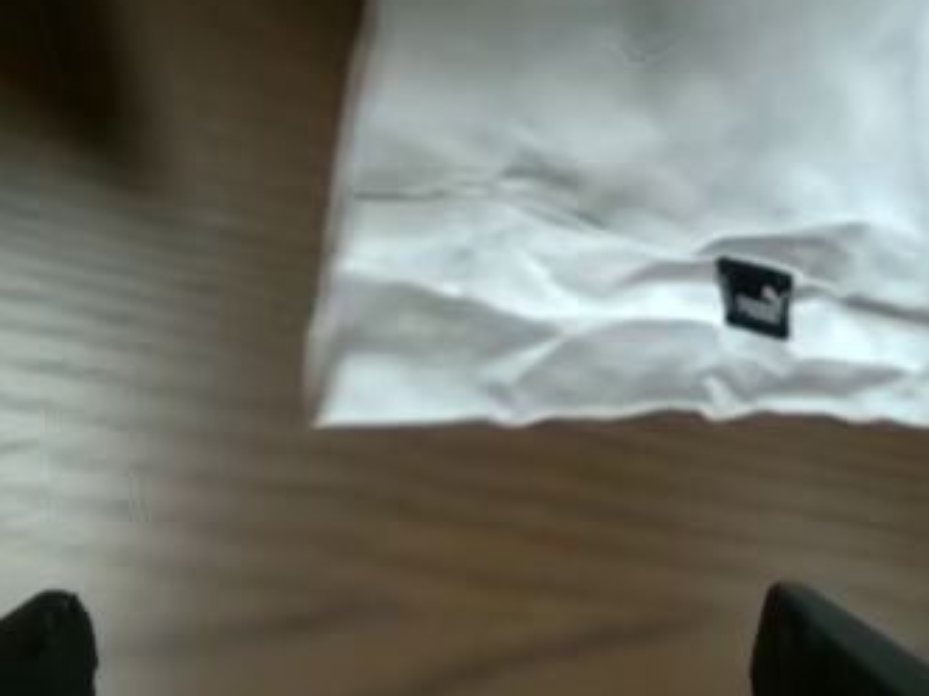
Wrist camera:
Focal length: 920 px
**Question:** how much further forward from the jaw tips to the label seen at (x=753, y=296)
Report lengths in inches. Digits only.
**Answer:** 3.2

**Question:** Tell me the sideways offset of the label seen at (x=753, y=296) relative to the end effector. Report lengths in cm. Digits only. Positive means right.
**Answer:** 6.5

